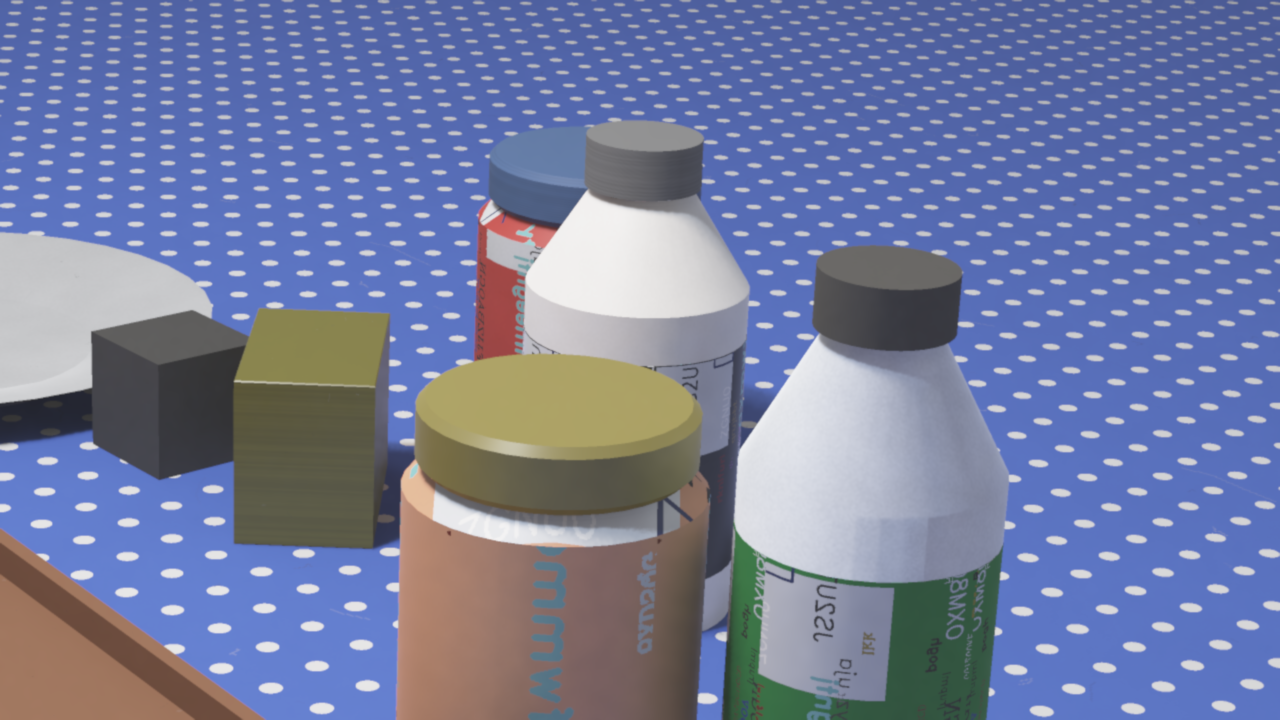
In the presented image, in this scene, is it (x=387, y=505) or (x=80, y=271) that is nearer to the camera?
(x=387, y=505)

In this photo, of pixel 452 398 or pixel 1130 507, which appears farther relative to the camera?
pixel 1130 507

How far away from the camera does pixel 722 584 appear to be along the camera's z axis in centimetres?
76.9

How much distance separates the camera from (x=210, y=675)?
727mm

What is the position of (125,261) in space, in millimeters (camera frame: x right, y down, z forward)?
(-176, -34, 994)

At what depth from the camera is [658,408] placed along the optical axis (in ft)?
2.012

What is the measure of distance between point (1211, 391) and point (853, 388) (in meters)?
0.402

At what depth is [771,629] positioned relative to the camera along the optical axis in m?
0.601

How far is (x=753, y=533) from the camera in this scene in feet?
1.972

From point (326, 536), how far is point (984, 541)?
0.856 feet

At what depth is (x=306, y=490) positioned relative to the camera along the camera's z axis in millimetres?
800

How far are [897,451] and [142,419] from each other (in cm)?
32.7

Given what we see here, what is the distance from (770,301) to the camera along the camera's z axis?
103.2cm

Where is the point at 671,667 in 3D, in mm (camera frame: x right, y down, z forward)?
(7, 65, 615)

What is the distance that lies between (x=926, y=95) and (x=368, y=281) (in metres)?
0.384

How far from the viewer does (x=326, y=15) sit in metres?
1.422

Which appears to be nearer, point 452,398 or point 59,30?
point 452,398
